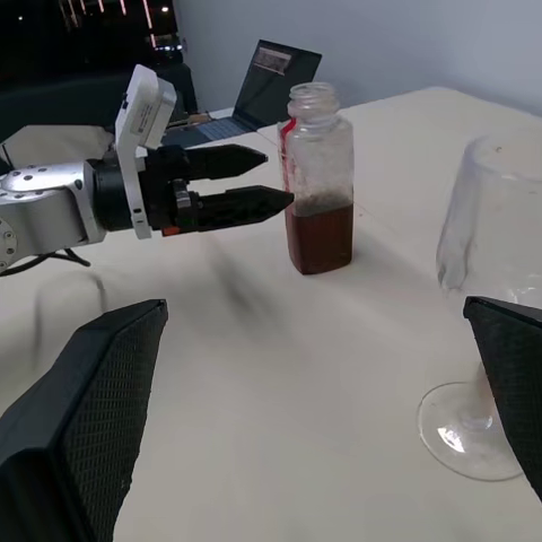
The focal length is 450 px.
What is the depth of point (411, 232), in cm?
43.9
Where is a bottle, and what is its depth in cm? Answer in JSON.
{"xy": [316, 138], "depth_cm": 33.5}
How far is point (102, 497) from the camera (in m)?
0.067
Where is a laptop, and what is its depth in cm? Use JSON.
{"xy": [279, 68], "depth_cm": 106.4}
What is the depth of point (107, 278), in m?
0.427
